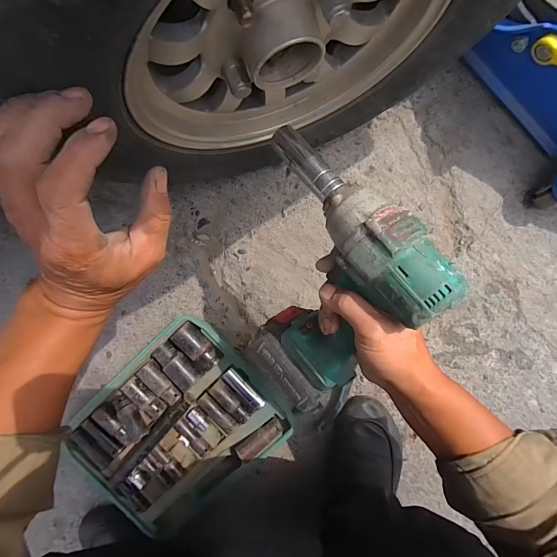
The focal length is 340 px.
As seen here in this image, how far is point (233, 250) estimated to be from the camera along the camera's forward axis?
545mm

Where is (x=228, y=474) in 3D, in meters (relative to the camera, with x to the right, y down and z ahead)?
(-0.083, 0.327, 0.566)

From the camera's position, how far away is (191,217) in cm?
54.1

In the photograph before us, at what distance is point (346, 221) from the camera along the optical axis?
26.4cm

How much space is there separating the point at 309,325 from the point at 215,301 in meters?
0.228

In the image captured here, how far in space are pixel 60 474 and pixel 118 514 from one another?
124mm

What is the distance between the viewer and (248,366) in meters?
0.548

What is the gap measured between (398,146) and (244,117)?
25.5 cm

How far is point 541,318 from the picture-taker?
517mm

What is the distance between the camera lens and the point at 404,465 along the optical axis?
558 mm

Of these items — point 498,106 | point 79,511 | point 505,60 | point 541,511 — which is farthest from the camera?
point 79,511

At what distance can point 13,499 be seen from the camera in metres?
0.216

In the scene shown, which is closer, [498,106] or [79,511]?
[498,106]

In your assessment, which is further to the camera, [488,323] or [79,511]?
[79,511]

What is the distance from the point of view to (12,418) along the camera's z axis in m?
0.224

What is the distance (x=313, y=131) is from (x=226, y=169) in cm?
16.2

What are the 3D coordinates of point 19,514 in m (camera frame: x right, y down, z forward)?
(-0.169, 0.155, 0.223)

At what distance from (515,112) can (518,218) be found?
5.88 inches

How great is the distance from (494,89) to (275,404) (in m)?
0.564

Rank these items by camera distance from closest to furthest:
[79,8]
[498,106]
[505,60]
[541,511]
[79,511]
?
[79,8] < [541,511] < [505,60] < [498,106] < [79,511]

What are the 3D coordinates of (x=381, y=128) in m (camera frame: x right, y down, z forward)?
(0.157, -0.228, 0.516)

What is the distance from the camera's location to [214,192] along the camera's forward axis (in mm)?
535

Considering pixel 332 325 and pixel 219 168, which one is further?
pixel 219 168
